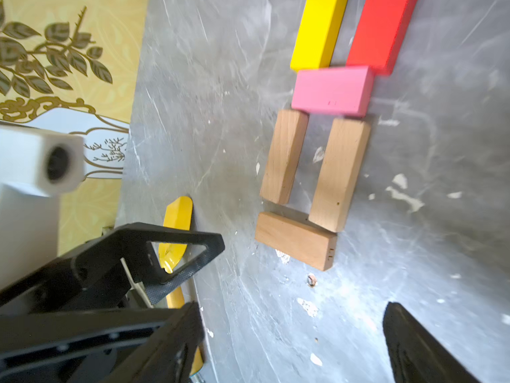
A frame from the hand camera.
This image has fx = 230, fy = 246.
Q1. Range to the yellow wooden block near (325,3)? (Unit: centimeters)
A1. 17.0 cm or so.

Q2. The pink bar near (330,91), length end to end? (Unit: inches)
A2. I'd say 2.4 in.

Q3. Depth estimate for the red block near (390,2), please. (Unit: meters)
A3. Its depth is about 0.142 m.

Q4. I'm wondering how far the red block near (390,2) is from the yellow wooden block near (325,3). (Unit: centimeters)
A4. I get 5.0 cm.

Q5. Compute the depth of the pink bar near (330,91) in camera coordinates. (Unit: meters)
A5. Maybe 0.166 m.

